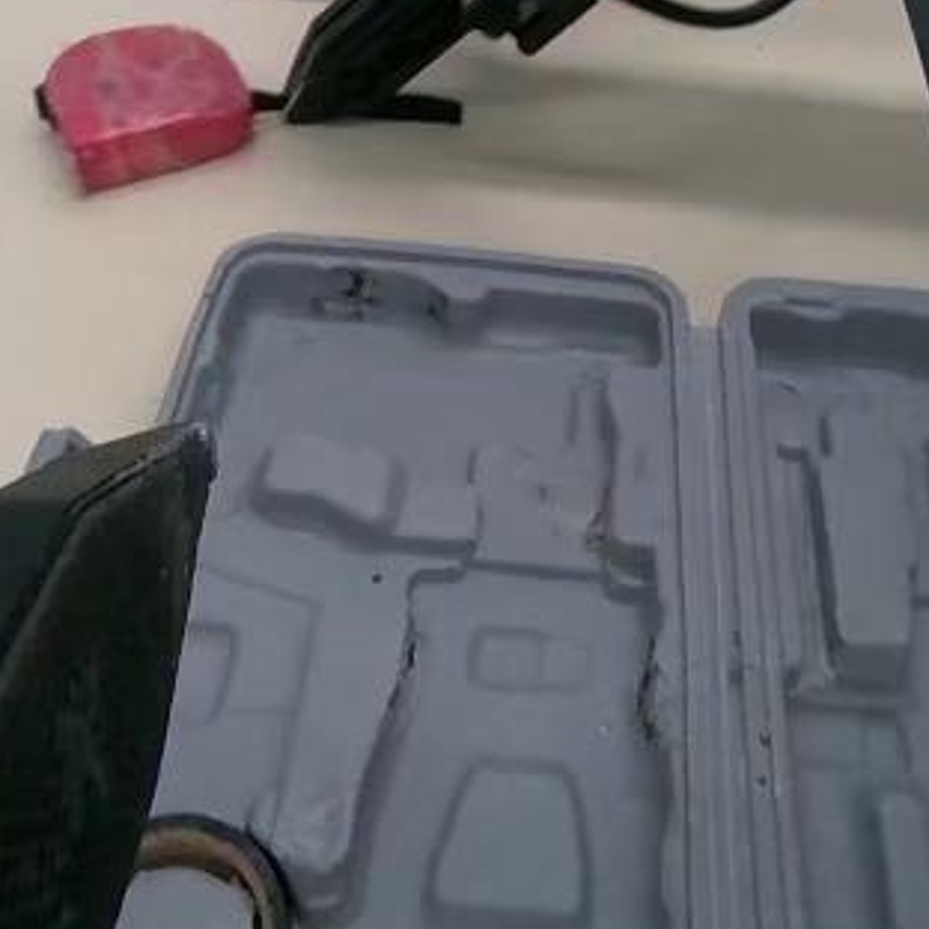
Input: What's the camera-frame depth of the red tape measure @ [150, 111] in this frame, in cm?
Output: around 34 cm
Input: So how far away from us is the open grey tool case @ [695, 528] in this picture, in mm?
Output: around 248 mm
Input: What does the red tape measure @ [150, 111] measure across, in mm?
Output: around 57 mm
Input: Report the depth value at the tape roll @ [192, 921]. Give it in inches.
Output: around 8 in
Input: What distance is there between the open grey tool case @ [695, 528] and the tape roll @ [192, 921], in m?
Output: around 0.12 m
